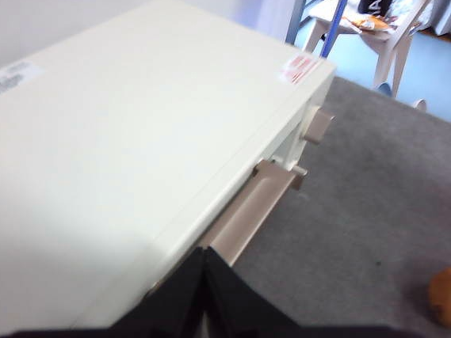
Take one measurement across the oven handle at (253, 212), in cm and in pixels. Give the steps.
True size: about 2.4 cm
Opposite edges: (235, 198), (264, 221)
Apparent size = sqrt((264 - 235)^2 + (221 - 198)^2) = 37 px
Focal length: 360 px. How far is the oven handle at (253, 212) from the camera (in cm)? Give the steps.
Distance from the camera = focal length * true size / apparent size = 360 * 2.4 / 37 = 23.4 cm
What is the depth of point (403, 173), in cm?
54.1
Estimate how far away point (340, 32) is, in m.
1.698
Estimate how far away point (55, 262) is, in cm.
17.6
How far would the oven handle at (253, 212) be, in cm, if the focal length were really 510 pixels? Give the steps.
Distance from the camera = focal length * true size / apparent size = 510 * 2.4 / 37 = 33.1 cm
